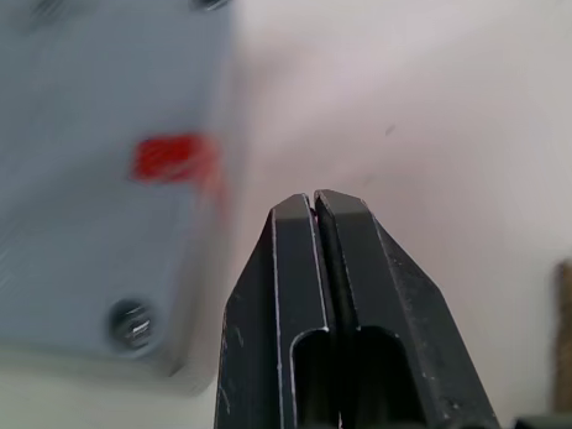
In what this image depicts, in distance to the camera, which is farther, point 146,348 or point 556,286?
point 556,286

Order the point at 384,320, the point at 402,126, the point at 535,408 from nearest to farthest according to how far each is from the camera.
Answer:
the point at 384,320, the point at 535,408, the point at 402,126

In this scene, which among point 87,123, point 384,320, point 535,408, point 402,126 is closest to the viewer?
point 384,320

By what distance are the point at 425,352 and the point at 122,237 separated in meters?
0.047

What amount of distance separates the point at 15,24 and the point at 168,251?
0.202 feet

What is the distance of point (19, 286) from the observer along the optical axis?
0.233ft

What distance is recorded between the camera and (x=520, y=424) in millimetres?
53

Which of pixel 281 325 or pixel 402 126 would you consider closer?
pixel 281 325

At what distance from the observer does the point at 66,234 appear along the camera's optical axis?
0.075 m

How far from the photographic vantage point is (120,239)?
0.244 feet

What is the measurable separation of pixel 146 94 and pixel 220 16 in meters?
0.025

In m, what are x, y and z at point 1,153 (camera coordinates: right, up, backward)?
(-0.049, 0.010, -0.081)

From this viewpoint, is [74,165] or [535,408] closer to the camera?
[74,165]

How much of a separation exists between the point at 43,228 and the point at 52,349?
1.9cm

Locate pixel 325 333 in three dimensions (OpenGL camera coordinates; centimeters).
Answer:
(0.5, -1.5, -6.3)

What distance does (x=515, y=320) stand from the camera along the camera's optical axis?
0.125m

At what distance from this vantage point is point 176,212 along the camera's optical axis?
7.5 centimetres

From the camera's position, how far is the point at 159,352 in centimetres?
6.8

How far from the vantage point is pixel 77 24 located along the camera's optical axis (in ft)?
0.309

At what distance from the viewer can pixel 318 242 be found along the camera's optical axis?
7.8 centimetres

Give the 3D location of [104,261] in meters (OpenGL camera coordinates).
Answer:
(-0.028, -0.007, -0.073)

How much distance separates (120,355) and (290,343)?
0.081 ft
